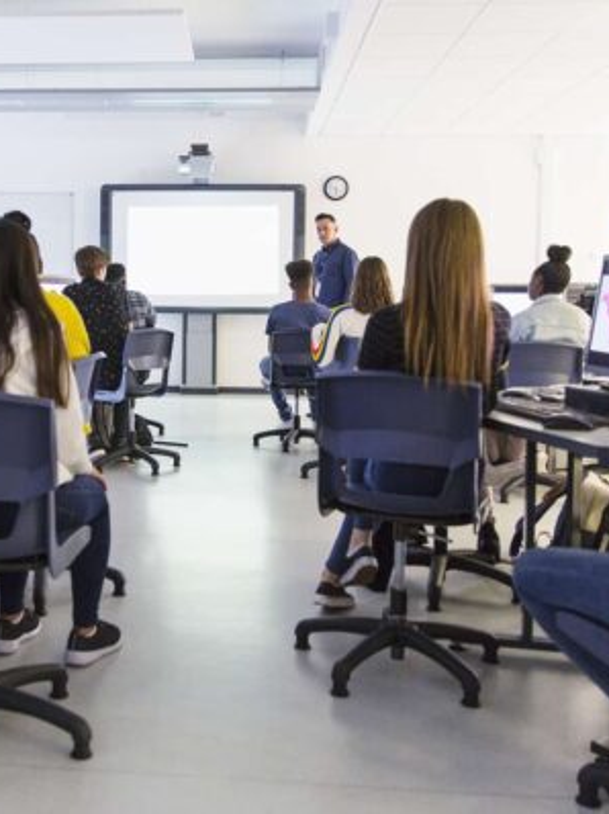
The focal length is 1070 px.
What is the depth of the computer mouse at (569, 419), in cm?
259.0
